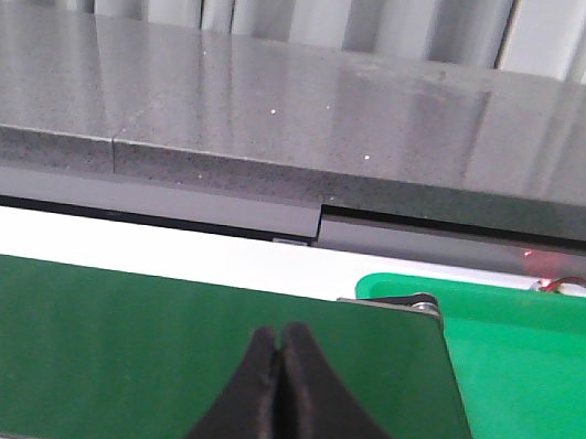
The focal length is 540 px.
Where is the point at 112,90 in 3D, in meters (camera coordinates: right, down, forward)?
(-0.227, -0.161, 0.680)

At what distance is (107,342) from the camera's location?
335mm

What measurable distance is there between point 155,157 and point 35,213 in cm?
15.4

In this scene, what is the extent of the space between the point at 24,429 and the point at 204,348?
10.8 cm

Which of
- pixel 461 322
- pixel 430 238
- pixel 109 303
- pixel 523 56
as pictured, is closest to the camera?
pixel 109 303

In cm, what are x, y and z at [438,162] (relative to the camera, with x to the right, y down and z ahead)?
(16.3, -6.4, 61.5)

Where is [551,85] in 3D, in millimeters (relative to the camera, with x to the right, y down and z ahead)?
(484, -252, 1042)

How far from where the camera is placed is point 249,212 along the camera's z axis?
594 mm

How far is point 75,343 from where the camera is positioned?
1.083 feet

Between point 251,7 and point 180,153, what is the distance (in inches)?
24.31

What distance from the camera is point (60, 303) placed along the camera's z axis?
0.359 meters

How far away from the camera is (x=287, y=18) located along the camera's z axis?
3.531ft

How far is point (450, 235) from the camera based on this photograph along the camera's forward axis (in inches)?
23.70

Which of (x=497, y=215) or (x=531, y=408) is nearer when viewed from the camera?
(x=531, y=408)

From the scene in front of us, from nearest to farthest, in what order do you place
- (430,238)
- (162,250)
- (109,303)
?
(109,303) → (162,250) → (430,238)

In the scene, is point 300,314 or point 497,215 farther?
point 497,215

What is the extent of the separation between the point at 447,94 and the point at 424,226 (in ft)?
1.214

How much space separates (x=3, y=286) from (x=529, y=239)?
510 mm

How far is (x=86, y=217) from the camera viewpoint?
0.594 m

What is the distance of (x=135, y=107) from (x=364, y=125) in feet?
0.936

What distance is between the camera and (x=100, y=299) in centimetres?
36.9

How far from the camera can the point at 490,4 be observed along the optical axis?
1.066m

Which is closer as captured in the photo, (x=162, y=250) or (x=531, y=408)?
(x=531, y=408)
